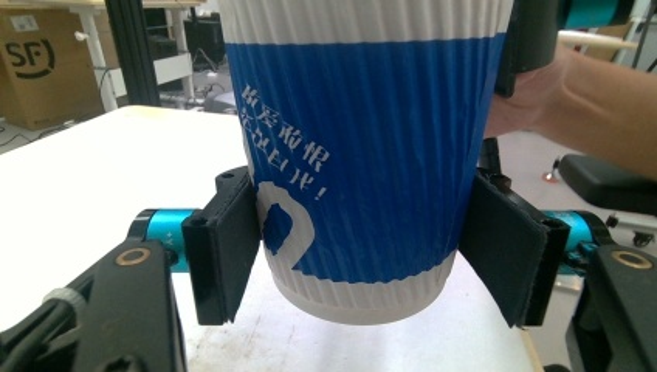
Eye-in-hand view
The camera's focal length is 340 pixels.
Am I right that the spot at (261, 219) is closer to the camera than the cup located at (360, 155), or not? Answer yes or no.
no
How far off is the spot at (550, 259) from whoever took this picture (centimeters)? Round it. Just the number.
7
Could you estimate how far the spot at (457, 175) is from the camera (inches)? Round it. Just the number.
3
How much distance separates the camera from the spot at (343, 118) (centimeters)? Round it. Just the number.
7
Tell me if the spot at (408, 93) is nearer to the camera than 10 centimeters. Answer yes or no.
yes
